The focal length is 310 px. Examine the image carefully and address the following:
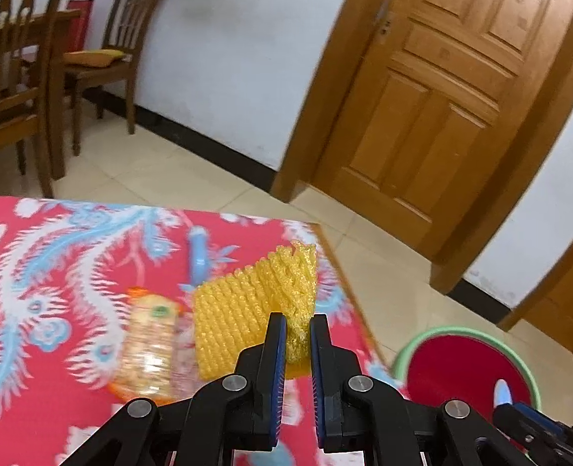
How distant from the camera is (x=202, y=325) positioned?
0.477ft

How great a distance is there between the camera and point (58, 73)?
2.685ft

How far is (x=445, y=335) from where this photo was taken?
0.383m

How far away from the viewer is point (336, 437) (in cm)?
6.1

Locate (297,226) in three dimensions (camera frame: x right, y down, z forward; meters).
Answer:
(0.014, -0.008, 0.415)

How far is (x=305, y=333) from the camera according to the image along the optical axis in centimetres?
12.3

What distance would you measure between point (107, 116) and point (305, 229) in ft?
6.184

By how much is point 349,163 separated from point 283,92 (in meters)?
0.506

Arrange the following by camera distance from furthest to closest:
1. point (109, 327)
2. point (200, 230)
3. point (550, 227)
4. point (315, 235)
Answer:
point (550, 227)
point (315, 235)
point (200, 230)
point (109, 327)

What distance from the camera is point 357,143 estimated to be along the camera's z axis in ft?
4.820

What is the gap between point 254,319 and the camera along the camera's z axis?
0.137 metres

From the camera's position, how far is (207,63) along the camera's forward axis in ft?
4.350

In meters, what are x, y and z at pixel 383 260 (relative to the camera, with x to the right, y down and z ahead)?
(0.452, 0.125, 1.391)

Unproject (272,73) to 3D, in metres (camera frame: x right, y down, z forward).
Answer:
(-0.065, -0.697, 1.233)

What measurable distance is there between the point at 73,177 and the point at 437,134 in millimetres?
1688

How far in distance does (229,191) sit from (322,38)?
0.802 m

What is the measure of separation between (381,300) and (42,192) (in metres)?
1.421

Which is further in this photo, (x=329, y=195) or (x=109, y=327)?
(x=329, y=195)

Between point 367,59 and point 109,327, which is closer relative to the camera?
point 109,327

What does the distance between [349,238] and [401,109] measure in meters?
0.661

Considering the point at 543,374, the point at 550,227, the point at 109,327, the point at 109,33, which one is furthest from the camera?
the point at 109,33

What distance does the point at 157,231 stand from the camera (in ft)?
1.068
